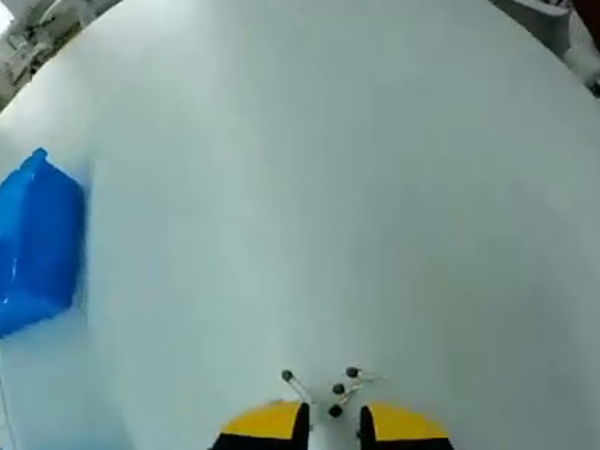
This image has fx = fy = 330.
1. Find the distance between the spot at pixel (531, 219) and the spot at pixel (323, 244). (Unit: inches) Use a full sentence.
The real-world distance between the spot at pixel (531, 219) and the spot at pixel (323, 244) is approximately 4.4 inches.
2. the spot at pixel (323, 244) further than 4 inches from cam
Yep
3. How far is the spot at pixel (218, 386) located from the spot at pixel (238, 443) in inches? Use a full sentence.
The Euclidean distance from the spot at pixel (218, 386) to the spot at pixel (238, 443) measures 2.9 inches.
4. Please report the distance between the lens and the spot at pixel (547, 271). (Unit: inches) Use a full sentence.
The camera sees the spot at pixel (547, 271) at a depth of 4.9 inches.
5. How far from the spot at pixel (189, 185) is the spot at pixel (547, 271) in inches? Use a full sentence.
The segment joining the spot at pixel (547, 271) and the spot at pixel (189, 185) has a length of 8.3 inches.
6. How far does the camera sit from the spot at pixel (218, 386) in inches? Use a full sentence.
The estimated depth of the spot at pixel (218, 386) from the camera is 5.7 inches.
